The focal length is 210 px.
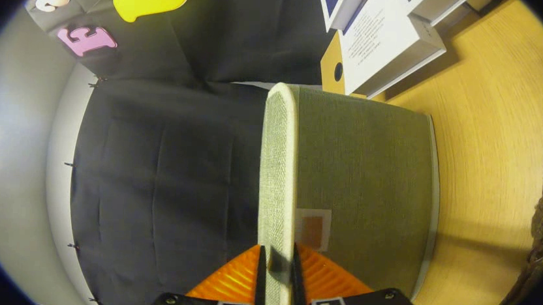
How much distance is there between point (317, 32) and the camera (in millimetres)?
568

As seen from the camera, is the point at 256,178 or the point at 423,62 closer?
the point at 423,62

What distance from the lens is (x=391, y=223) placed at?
0.160m

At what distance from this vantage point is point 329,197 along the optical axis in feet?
0.505

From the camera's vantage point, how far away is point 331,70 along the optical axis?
0.603 m

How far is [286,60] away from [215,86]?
16.79 inches

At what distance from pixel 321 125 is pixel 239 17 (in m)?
0.616

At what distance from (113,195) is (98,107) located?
0.683 m

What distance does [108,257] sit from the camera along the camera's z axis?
0.835m

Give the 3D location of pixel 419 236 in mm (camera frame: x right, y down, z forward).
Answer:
(151, 97, 164)

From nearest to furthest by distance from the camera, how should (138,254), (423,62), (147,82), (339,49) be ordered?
(423,62)
(339,49)
(138,254)
(147,82)

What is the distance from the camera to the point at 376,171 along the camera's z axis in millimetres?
166

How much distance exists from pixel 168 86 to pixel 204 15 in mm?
617

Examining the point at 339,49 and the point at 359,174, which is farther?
the point at 339,49

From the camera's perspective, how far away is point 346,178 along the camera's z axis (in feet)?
0.523

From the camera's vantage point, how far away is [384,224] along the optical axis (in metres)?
0.158

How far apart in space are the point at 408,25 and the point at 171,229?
113.8 cm

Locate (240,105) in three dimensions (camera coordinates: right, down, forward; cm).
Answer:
(-14.9, -26.2, 100.3)

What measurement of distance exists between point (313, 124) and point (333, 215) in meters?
0.082

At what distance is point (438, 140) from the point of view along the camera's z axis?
0.595 ft

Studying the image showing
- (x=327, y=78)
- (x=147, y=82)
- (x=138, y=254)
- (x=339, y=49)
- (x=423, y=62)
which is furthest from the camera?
(x=147, y=82)

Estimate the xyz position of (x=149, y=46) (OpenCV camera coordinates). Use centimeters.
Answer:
(-53.2, -53.5, 71.5)

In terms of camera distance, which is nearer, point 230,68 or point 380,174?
point 380,174
